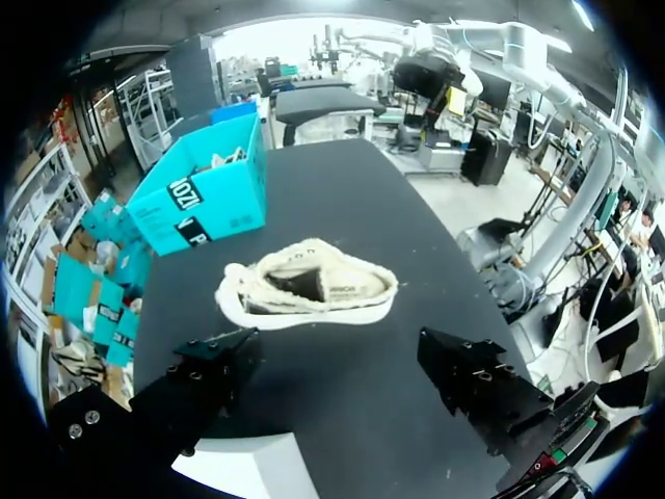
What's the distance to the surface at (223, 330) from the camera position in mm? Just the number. 301
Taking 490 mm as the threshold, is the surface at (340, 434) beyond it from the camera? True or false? False.
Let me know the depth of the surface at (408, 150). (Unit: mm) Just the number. 2080
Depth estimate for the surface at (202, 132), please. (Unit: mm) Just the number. 523
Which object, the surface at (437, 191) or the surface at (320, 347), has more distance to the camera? surface at (437, 191)
